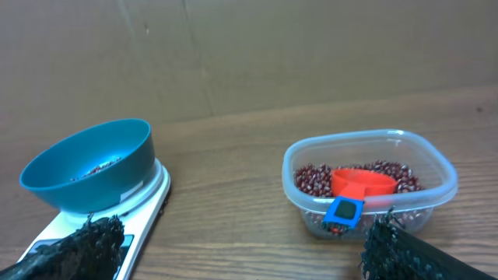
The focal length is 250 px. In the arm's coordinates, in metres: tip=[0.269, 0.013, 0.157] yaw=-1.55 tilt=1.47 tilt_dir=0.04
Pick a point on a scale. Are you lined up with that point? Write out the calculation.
Scale: pixel (138, 209)
Where the gripper would land if lowered vertically: below the image
Gap right in the image ≈ -0.176 m
Gap up in the image ≈ 0.180 m
Image right, in the arm's axes = (cos(yaw), sin(yaw)) = (cos(-1.55), sin(-1.55)) = (0.021, -1.000)
Image up, in the arm's axes = (-sin(yaw), cos(yaw)) = (1.000, 0.021)
Move = gap right · image right + gap up · image up = -0.176 · (0.021, -1.000) + 0.180 · (1.000, 0.021) = (0.176, 0.180) m
Target = tip + move = (0.269, 0.013) + (0.176, 0.180) = (0.445, 0.193) m
Length of the move = √(0.176² + 0.180²) = 0.252 m
Lined up (within 0.02 m)? 0.252 ≥ 0.02, so no
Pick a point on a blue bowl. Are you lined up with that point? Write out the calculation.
Blue bowl: pixel (117, 139)
Where the gripper would land if lowered vertically: below the image
Gap right in the image ≈ -0.244 m
Gap up in the image ≈ 0.300 m
Image right, in the arm's axes = (cos(yaw), sin(yaw)) = (cos(-1.55), sin(-1.55)) = (0.021, -1.000)
Image up, in the arm's axes = (-sin(yaw), cos(yaw)) = (1.000, 0.021)
Move = gap right · image right + gap up · image up = -0.244 · (0.021, -1.000) + 0.300 · (1.000, 0.021) = (0.295, 0.250) m
Target = tip + move = (0.269, 0.013) + (0.295, 0.250) = (0.564, 0.263) m
Length of the move = √(0.295² + 0.250²) = 0.387 m
Lined up (within 0.02 m)? 0.387 ≥ 0.02, so no
